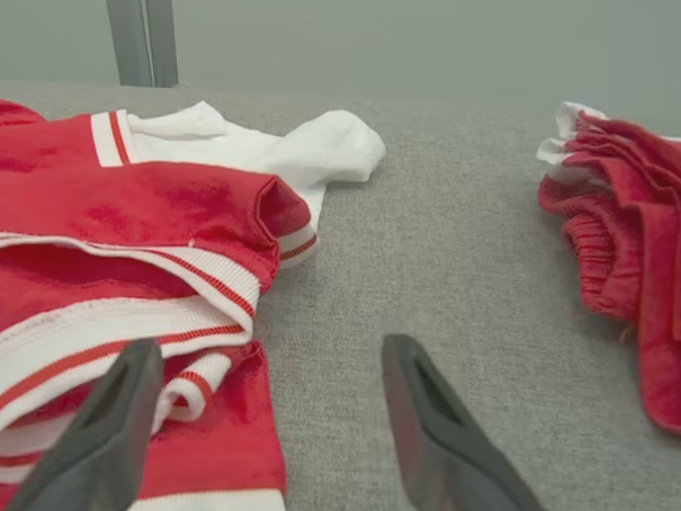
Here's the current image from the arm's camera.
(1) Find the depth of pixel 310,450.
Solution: 152 millimetres.
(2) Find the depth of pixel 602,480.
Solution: 160 millimetres.
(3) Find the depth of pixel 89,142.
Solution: 245 millimetres.
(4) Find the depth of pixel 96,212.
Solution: 171 millimetres.
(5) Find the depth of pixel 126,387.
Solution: 85 millimetres.
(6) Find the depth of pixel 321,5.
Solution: 646 millimetres.
